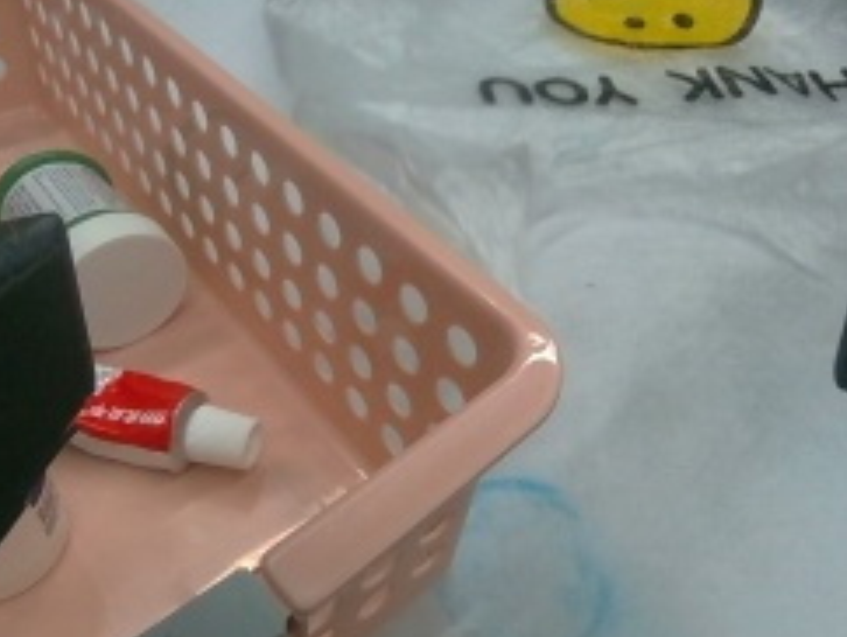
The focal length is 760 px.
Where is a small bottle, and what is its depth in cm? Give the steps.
Location: (54, 183)
Endpoints: (25, 159), (157, 322)
Span in the image = sqrt((157 - 25)**2 + (322 - 159)**2) = 210 px
Physical span ~ 6.4 cm
Distance from the camera = focal length * physical span / span in the image = 760 * 6.4 / 210 = 23.2 cm
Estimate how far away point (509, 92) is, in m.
0.364
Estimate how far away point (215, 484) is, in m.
0.202
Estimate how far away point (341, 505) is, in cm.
11.0
